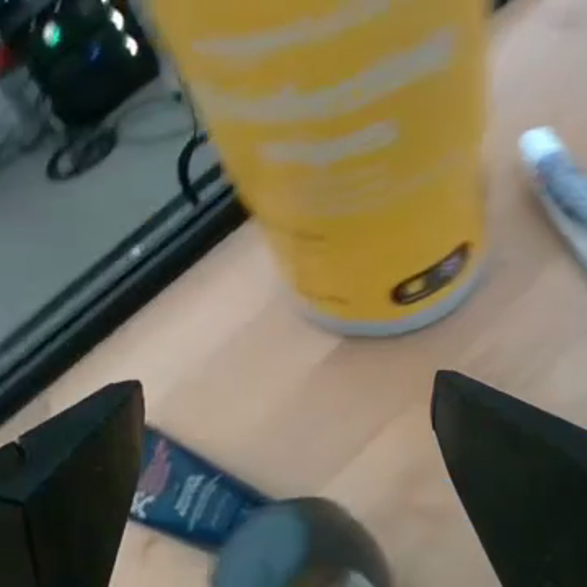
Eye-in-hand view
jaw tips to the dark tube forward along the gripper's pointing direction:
3 inches.
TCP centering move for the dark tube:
Left 1 inch / down 4 inches.
